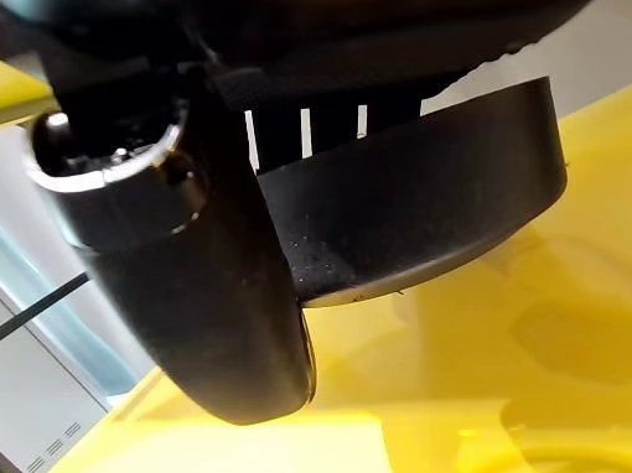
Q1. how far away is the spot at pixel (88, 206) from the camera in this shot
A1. 5cm.

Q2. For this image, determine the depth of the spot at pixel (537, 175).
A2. 8cm.

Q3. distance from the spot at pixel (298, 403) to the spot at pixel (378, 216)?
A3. 4cm.

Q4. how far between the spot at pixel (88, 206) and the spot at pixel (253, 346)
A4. 4cm.

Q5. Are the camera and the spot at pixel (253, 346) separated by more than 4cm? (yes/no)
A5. Yes.

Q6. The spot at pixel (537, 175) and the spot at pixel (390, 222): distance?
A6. 3cm.

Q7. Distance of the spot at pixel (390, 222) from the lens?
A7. 8cm.

